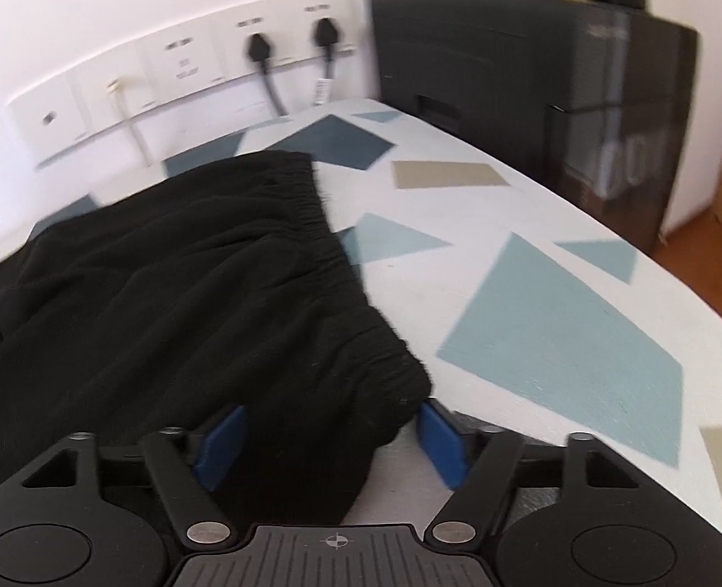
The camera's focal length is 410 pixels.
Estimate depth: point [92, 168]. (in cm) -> ~41.0 cm
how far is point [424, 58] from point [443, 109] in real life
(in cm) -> ~5.8 cm
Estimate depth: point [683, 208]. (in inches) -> ~51.5 in
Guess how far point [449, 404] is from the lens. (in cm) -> ~17.1 cm
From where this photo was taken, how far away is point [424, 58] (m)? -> ~0.383 m
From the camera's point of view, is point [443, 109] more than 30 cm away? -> yep
